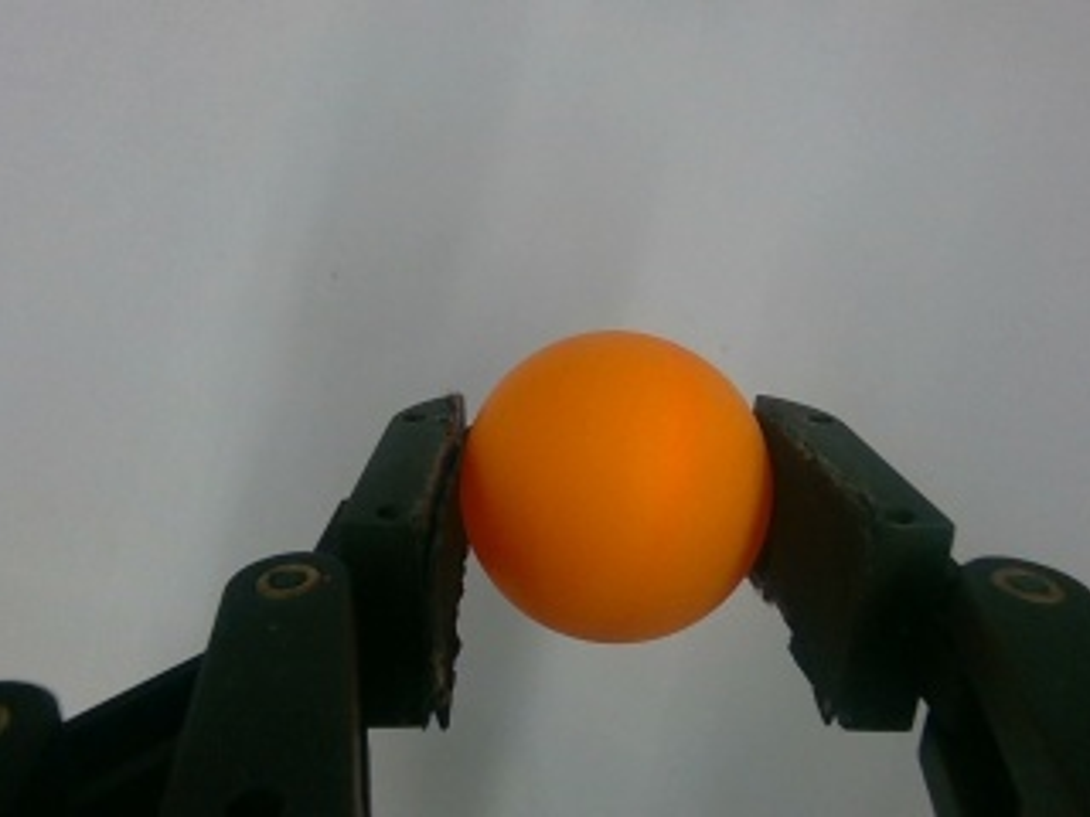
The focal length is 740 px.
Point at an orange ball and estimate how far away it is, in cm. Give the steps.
Location: (618, 468)
Edge pixels: (479, 419), (753, 556)
Size in the image = √((753 - 479)² + (556 - 419)²) = 306 px
Physical size ≈ 3.4 cm
Distance from the camera = focal length · physical size / size in the image = 740 · 3.4 / 306 = 8.2 cm
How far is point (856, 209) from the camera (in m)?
0.23
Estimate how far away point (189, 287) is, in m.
0.26
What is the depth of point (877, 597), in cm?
6.8
